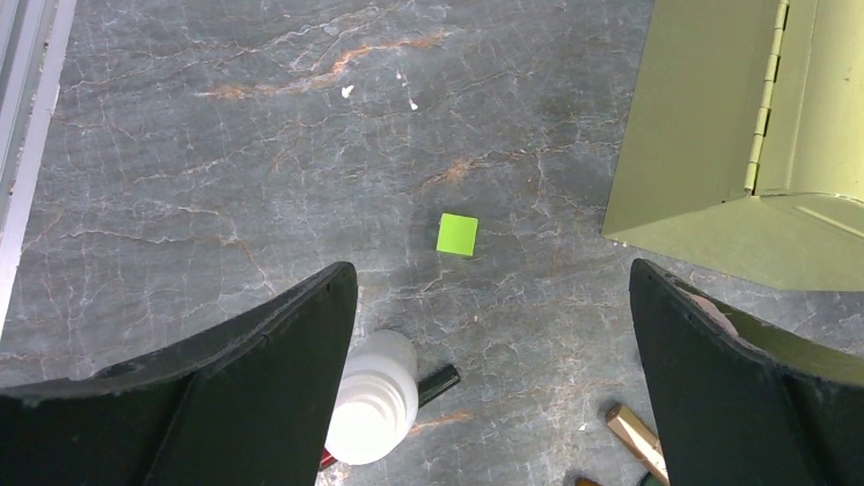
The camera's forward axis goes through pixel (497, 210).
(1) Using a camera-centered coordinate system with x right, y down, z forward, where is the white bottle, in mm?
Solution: -47, 76, 190
